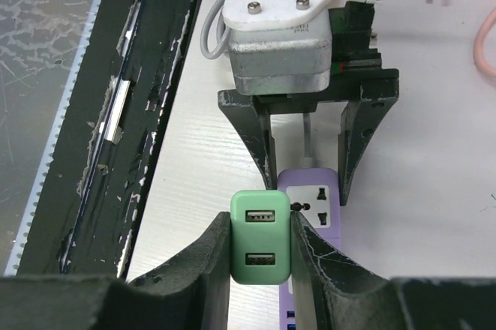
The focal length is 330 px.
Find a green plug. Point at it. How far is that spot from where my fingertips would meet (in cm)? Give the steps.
Where the fingertips would meet: at (261, 217), depth ≈ 15.0 cm
Green plug: at (260, 236), depth ≈ 13.5 cm
Ahead = object depth - fingertip depth = 13.5 - 15.0 = -1.5 cm
Right of the fingertips ≈ 0.0 cm
Down from the fingertips ≈ 0.6 cm
Straight-line distance = √(ahead² + right² + down²) = √((-1.5)² + 0.0² + 0.6²) = 1.6 cm
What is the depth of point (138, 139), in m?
0.336
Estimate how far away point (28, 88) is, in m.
0.373
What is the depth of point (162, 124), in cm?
33.6
